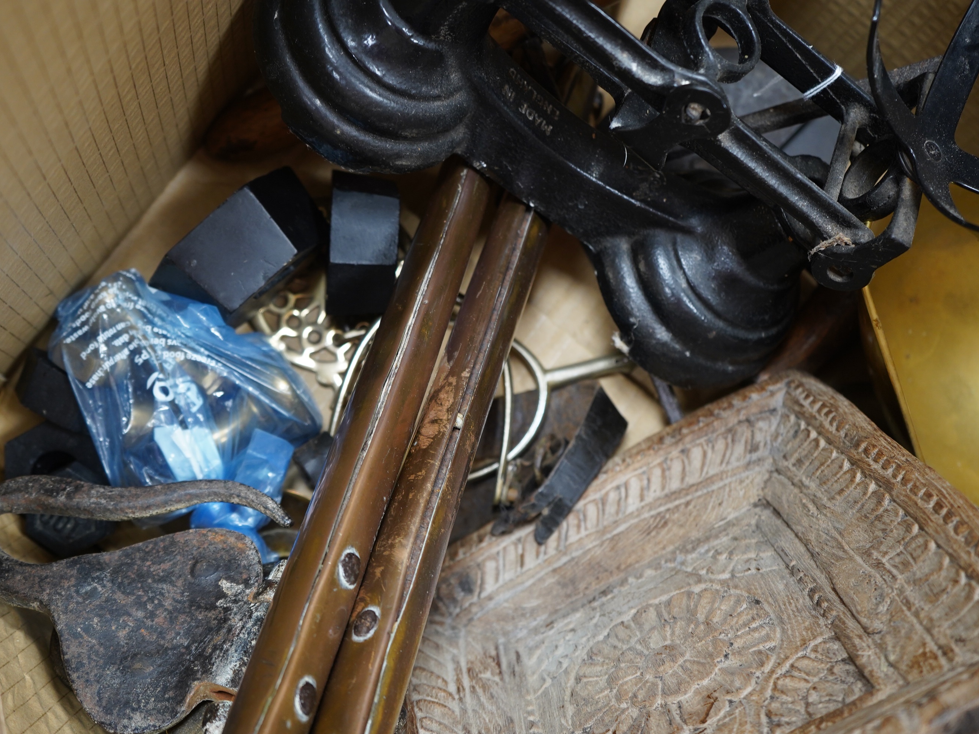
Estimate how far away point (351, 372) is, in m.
0.31
